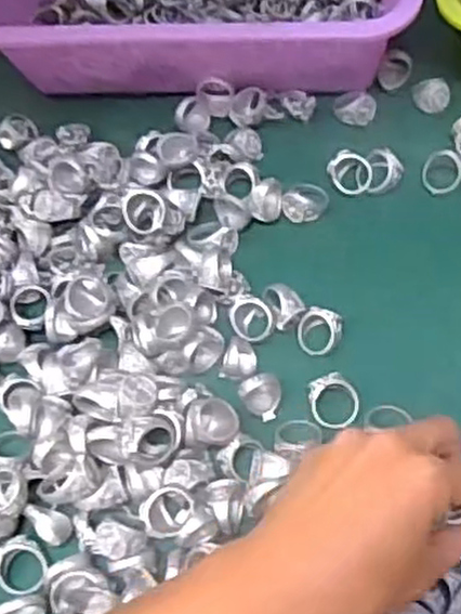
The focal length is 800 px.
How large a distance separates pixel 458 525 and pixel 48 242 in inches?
12.05

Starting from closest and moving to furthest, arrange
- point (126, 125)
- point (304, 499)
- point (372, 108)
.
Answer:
point (304, 499) < point (372, 108) < point (126, 125)

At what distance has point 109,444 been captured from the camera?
1.435 feet

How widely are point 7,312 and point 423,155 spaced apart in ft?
0.899

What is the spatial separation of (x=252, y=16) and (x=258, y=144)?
0.097 m

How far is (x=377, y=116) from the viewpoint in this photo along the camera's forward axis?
1.771ft

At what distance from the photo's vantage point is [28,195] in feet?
1.715

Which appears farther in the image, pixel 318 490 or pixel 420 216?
pixel 420 216

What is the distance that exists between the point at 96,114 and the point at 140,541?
1.175 feet

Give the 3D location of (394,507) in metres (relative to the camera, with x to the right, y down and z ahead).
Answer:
(0.062, 0.075, 0.294)

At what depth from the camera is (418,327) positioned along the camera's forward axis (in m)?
0.455

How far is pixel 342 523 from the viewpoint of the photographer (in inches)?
11.56

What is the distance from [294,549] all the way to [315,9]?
38.9cm

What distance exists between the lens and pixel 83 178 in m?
0.525

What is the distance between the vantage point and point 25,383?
46.6 centimetres

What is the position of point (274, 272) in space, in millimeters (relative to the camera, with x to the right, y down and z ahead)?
(28, -21, 490)

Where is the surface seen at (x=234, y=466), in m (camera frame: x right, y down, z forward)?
(0.003, 0.085, 0.425)

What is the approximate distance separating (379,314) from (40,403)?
19.5 cm

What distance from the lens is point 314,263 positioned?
49.3 centimetres

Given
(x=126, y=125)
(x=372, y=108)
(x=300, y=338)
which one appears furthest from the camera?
(x=126, y=125)

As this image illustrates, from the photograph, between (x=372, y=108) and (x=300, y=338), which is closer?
(x=300, y=338)

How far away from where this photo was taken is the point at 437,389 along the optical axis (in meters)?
0.431

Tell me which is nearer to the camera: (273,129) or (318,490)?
(318,490)
